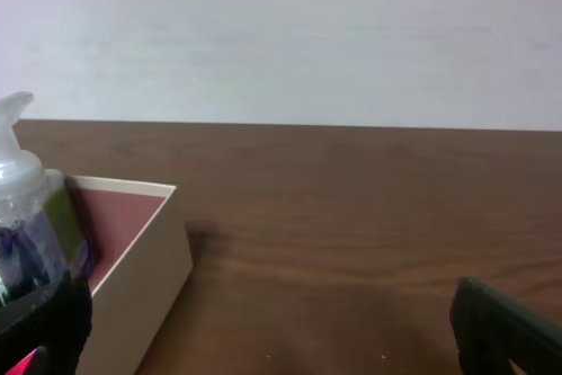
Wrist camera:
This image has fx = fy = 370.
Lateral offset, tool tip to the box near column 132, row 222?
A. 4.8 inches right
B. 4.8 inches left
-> B
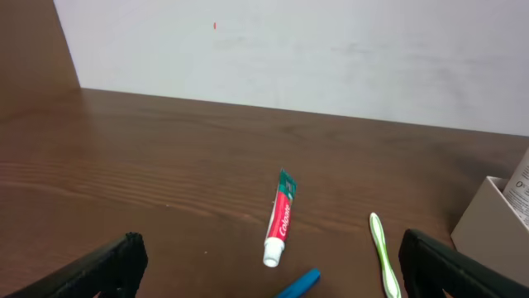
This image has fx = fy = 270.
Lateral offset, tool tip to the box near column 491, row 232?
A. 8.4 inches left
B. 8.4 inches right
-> B
